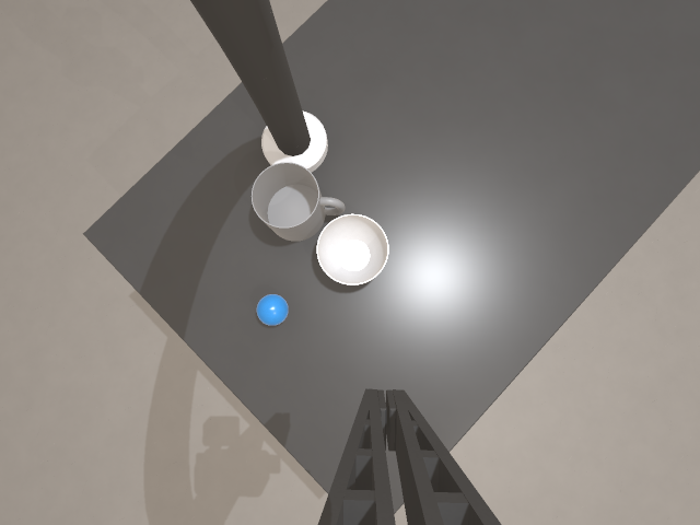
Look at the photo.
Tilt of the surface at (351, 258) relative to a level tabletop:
0 degrees
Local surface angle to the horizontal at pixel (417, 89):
0 degrees
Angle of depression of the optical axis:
81 degrees
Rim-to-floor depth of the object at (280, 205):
7.3 cm
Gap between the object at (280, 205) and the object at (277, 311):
7.5 cm
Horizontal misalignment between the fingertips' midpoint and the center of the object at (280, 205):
20.7 cm
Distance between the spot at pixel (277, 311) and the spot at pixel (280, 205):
14.9 cm
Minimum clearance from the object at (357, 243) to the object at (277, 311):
6.5 cm
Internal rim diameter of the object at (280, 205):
7.9 cm
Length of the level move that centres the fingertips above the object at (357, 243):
12.2 cm
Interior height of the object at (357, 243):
4.6 cm
